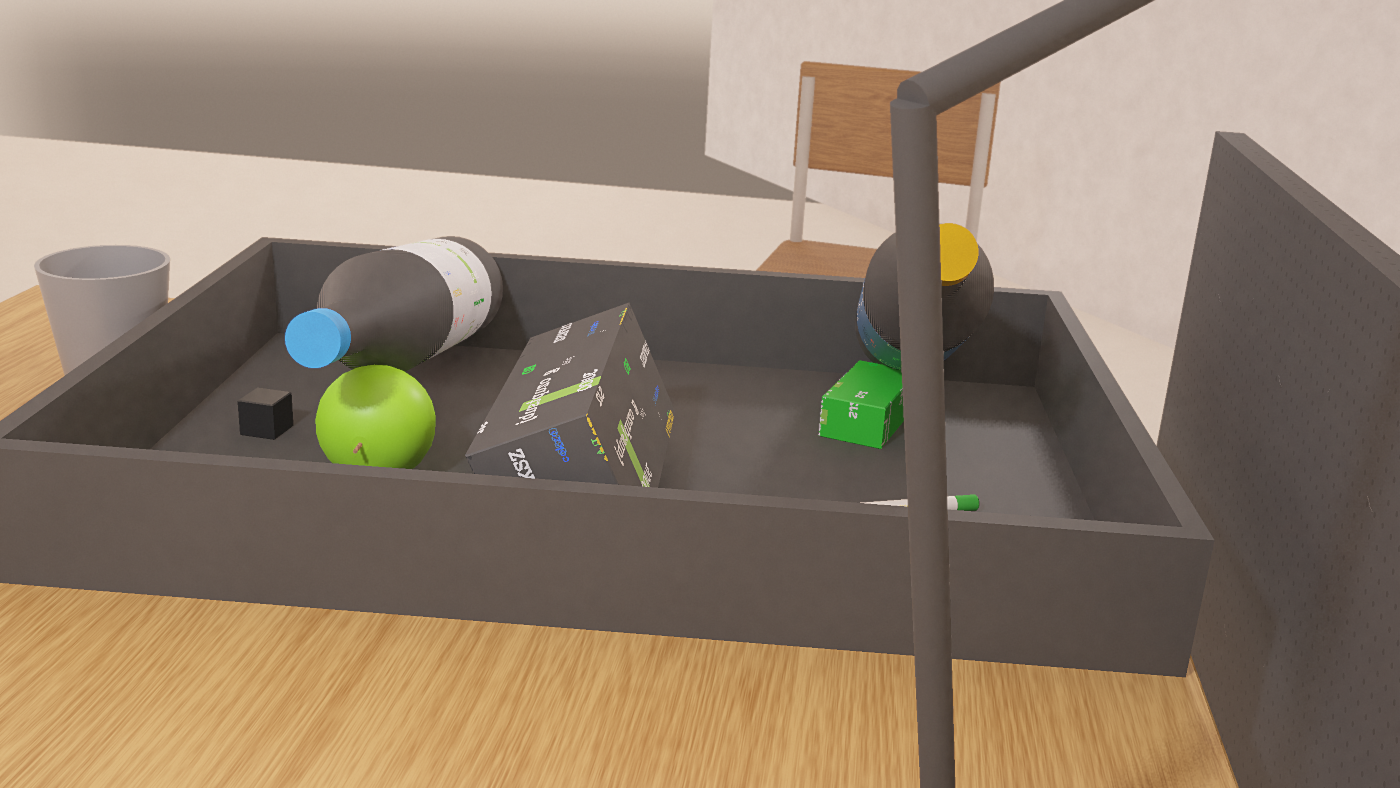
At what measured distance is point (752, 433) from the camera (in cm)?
92.0

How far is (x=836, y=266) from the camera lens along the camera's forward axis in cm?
288.6

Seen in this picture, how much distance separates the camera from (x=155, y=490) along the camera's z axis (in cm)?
67.1

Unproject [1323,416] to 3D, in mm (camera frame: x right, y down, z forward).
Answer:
(316, 11, 699)

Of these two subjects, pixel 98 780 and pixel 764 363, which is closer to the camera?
pixel 98 780

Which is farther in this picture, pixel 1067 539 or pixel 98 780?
pixel 1067 539

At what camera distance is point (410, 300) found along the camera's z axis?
81.6 centimetres

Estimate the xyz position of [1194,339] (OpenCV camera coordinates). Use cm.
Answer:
(35.3, -3.9, 98.3)

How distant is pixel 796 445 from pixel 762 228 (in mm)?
4142

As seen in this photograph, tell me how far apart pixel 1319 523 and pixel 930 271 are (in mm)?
416

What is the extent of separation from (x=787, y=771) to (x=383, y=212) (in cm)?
456.9

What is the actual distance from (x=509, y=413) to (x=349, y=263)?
172 mm

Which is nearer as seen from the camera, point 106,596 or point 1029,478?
point 106,596

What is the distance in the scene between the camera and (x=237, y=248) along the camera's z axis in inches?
173.52

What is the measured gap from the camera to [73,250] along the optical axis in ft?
3.005

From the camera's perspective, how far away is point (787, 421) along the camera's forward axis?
94.3cm

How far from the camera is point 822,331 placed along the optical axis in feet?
3.369
